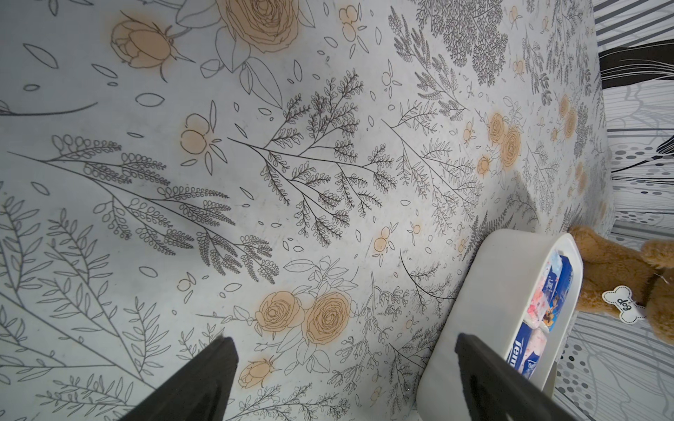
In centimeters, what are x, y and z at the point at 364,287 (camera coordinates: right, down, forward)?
(2.0, 5.7, 19.1)

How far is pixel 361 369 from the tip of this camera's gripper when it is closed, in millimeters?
138

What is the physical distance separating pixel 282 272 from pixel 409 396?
0.216 metres

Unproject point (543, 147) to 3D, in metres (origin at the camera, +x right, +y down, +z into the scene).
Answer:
(0.272, -0.081, 0.317)

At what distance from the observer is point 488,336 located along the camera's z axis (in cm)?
22.1

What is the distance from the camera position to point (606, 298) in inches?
15.36

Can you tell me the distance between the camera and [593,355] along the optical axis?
2.054 feet

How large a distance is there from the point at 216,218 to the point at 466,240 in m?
0.244

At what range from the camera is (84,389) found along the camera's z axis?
109mm

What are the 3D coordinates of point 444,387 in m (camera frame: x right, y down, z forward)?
(0.101, 0.160, 0.230)

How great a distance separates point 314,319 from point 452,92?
206 millimetres

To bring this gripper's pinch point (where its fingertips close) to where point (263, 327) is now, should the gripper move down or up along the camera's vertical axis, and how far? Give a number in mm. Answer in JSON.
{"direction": "down", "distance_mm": 18}

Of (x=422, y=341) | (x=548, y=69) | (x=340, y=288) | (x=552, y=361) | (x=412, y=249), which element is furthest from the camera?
(x=552, y=361)

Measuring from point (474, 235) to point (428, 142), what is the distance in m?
0.128

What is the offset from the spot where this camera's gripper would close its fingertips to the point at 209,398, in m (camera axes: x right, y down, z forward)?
(-0.046, 0.010, -0.013)

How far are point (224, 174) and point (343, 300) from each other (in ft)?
0.389

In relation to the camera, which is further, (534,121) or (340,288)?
(534,121)

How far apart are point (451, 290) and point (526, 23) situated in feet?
0.889

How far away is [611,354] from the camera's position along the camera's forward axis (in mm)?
604

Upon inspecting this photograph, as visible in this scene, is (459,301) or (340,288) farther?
(459,301)

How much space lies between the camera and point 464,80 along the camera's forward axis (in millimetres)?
208

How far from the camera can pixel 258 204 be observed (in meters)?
0.135

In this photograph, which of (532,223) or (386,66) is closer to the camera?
(386,66)

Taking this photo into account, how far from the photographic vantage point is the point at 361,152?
0.165 metres

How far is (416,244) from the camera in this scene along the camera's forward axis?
214mm

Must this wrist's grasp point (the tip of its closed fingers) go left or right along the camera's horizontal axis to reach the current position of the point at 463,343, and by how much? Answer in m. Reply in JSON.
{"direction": "right", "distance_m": 0.046}

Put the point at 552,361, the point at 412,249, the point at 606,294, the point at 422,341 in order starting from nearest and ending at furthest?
the point at 412,249 < the point at 422,341 < the point at 552,361 < the point at 606,294
